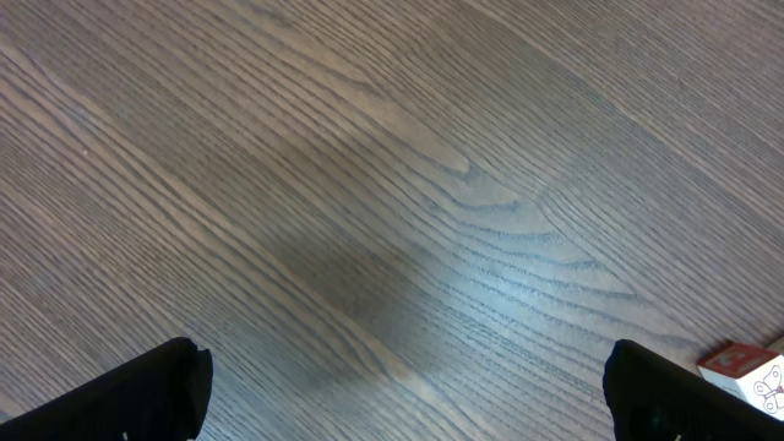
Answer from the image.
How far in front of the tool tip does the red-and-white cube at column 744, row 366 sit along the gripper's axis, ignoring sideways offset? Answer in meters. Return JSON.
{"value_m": 0.094}
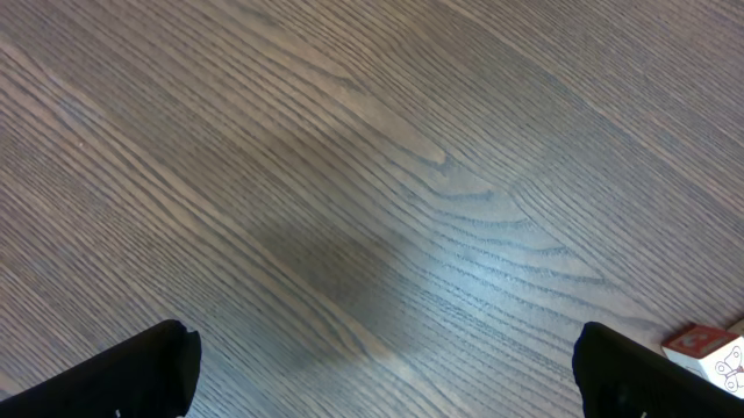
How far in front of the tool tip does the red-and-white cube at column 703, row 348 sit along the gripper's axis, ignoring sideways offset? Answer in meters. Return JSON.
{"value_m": 0.094}
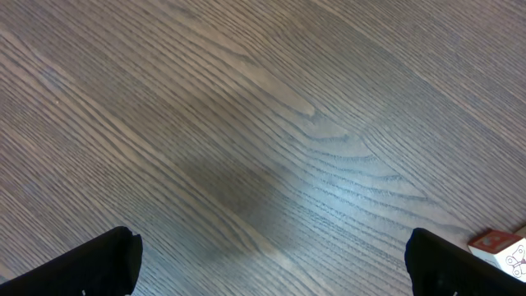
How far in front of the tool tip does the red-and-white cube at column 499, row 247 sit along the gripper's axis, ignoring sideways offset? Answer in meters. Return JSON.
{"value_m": 0.093}
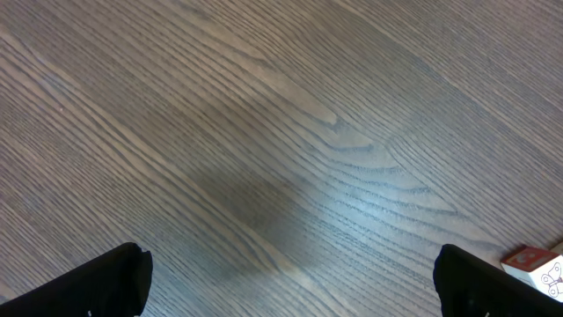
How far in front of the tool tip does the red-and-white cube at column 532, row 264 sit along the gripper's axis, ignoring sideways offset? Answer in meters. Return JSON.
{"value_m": 0.094}
